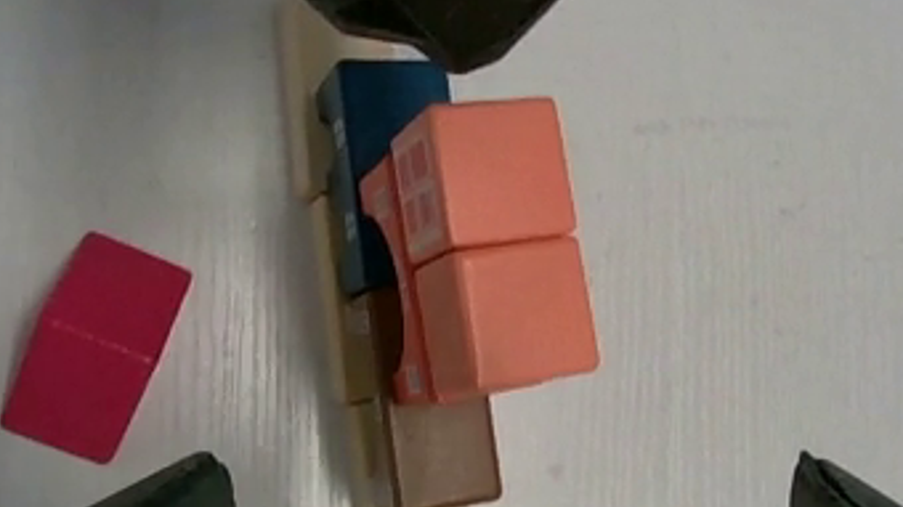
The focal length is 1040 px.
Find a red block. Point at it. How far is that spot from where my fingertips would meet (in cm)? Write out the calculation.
Where the fingertips would meet: at (509, 482), depth: about 14.9 cm
Red block: at (102, 335), depth: about 25.6 cm
Ahead = object depth - fingertip depth = 25.6 - 14.9 = 10.7 cm
Right of the fingertips: about -10.5 cm
Down from the fingertips: about -2.4 cm
Straight-line distance = sqrt(ahead^2 + right^2 + down^2) = sqrt(10.7^2 + (-10.5)^2 + (-2.4)^2) = 15.2 cm
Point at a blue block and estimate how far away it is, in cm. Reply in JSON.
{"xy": [367, 99], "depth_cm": 27.0}
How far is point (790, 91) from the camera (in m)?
0.377
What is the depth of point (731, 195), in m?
0.365
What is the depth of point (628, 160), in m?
0.349
